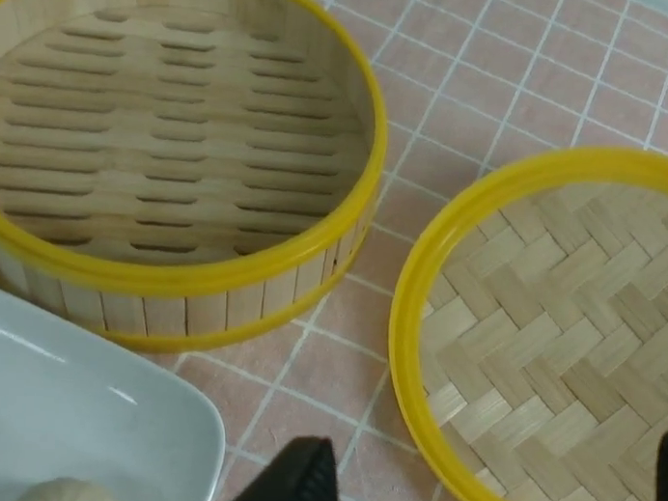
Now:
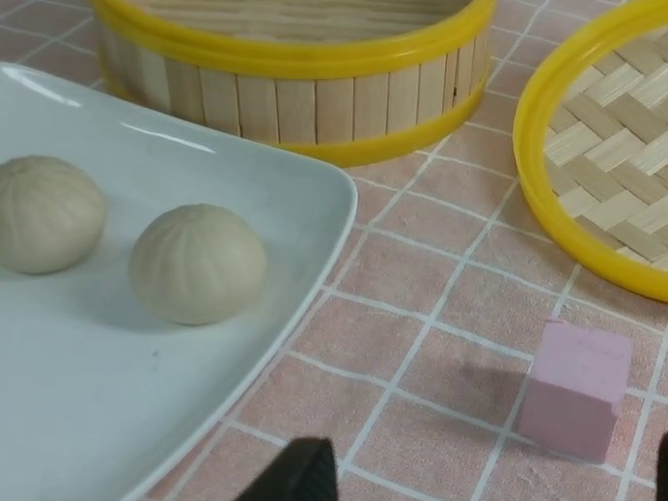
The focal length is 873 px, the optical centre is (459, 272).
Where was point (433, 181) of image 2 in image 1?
[307, 370]
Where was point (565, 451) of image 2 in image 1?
out of view
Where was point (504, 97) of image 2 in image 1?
[388, 234]
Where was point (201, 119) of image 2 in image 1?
[61, 310]
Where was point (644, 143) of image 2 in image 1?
[517, 328]
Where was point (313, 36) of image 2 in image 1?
[187, 174]
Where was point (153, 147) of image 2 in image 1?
[11, 340]
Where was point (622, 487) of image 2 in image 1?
out of view
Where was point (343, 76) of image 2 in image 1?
[215, 293]
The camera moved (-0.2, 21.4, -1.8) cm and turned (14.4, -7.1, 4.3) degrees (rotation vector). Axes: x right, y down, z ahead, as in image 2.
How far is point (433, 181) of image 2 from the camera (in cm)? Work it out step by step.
In image 1: (307, 370)
Lens distortion: small
Corrected for the turn = (307, 370) rotated by (-14.4, 7.1, -4.3) degrees = (428, 609)
Parallax in y = 609 - 181 = 428 px
Pixels from centre = 609 - 272 = 337 px
Depth = (focal length × move down - pixels from centre × move ahead) / parallax = (873 × 21.4 - 337 × (-1.8)) / 428 = (18682.2 - (-606.6)) / 428 = 19288.8 / 428 = 45.1 cm
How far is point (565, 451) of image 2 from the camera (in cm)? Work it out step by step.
In image 1: out of view, so can't triangulate
Depth by eye ≈ 33.0 cm
